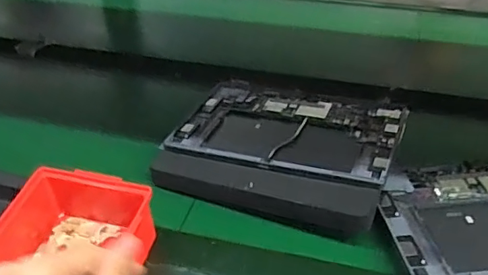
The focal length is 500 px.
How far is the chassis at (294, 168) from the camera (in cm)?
60.2
